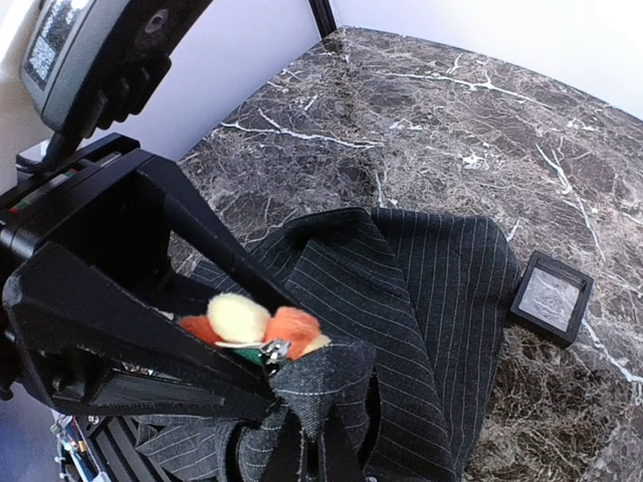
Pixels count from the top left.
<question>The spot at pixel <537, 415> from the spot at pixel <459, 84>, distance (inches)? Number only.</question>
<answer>17.4</answer>
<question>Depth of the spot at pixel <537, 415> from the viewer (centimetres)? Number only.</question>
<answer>22.5</answer>
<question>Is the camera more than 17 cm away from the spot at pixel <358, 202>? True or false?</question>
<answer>True</answer>
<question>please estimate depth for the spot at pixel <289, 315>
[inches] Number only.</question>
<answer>3.5</answer>
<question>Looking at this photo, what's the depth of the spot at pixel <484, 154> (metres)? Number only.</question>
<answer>0.372</answer>
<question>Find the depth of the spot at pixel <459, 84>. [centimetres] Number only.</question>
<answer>44.5</answer>
